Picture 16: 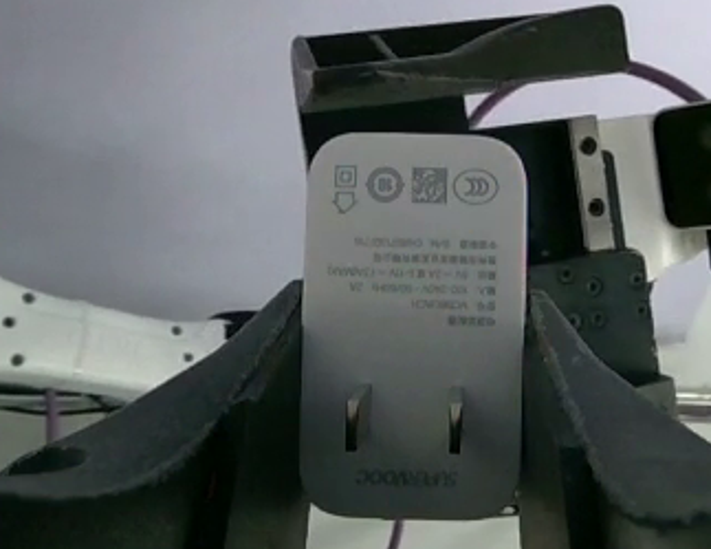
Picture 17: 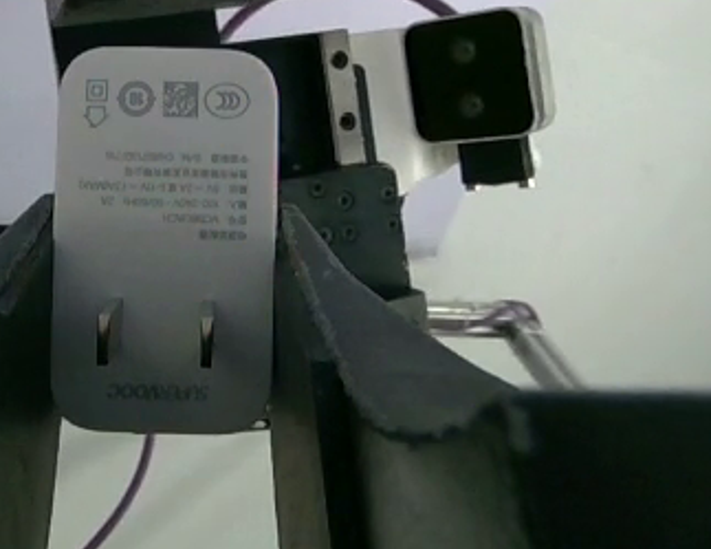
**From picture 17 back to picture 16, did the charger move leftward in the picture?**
No.

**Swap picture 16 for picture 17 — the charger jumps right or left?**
Left.

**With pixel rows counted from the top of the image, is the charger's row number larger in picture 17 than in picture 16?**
No.

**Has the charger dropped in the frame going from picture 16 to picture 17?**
No.

